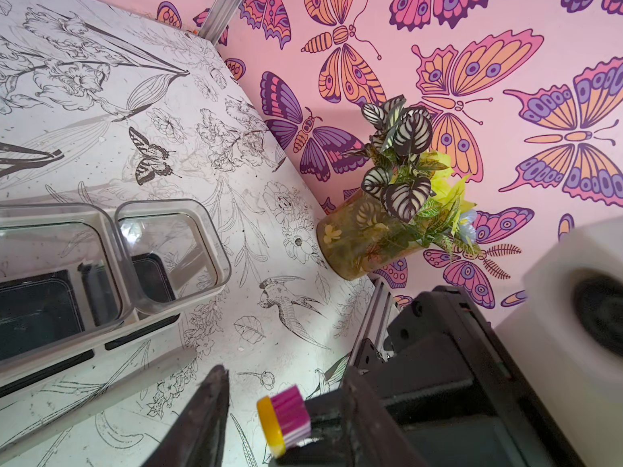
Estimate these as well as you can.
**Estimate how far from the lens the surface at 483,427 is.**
10.2 cm.

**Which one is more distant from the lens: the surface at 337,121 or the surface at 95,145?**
Probably the surface at 337,121.

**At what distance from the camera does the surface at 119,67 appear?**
Looks like 38.3 cm.

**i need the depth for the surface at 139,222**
About 19.5 cm from the camera.

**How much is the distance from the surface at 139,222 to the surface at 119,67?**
Around 34.0 cm.

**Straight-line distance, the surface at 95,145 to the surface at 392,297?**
Best guess: 66.7 cm.

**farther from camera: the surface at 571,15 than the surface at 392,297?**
No.

